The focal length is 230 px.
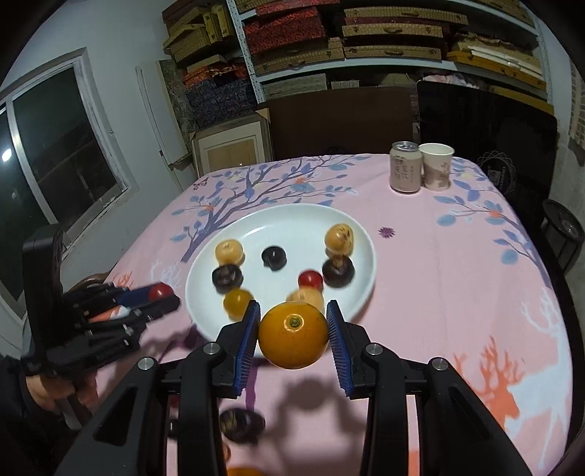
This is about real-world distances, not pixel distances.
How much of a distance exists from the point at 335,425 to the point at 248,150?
1433 mm

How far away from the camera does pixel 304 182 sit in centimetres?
49.8

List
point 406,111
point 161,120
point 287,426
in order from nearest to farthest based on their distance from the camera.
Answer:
point 287,426
point 406,111
point 161,120

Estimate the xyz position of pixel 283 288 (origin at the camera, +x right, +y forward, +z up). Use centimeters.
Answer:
(-1.5, 29.0, -5.1)

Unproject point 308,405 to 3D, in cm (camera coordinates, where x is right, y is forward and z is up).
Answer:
(1.3, 18.0, -15.1)

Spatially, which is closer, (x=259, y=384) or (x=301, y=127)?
(x=259, y=384)

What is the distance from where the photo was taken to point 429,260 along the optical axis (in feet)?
0.883

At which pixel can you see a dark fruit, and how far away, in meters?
[241, 424], 0.158 meters

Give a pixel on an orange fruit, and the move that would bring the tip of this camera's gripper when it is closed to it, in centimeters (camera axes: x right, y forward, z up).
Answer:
[293, 338], offset (-0.1, -3.2, -0.4)

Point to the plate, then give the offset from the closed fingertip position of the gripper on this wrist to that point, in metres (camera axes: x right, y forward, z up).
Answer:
(304, 223), offset (0.014, 0.236, 0.079)

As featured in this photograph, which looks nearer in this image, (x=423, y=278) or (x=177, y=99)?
(x=423, y=278)

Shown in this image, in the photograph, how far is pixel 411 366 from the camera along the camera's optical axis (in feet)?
0.226

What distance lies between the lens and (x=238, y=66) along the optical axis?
52.88 inches

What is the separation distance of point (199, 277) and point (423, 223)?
1.185ft

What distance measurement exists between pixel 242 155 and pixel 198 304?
1.283 meters

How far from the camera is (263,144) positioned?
49.79 inches

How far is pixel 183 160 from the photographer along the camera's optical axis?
1464 mm

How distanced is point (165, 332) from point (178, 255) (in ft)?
0.569

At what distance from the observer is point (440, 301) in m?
0.221

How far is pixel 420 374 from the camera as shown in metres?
0.064
